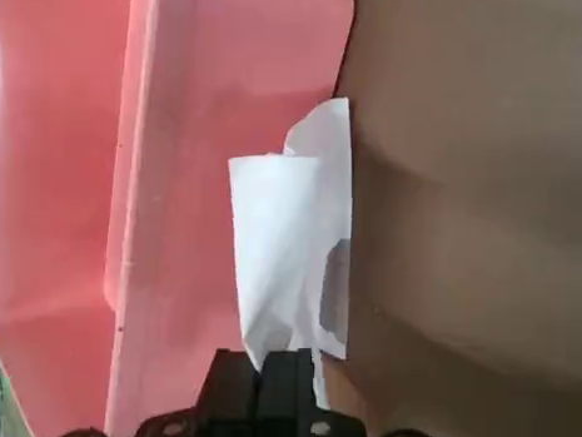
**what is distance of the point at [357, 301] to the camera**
235 millimeters.

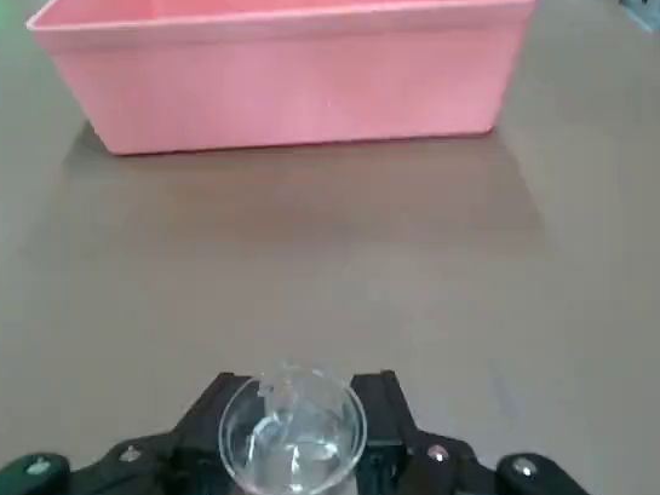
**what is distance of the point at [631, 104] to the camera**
375 millimeters.

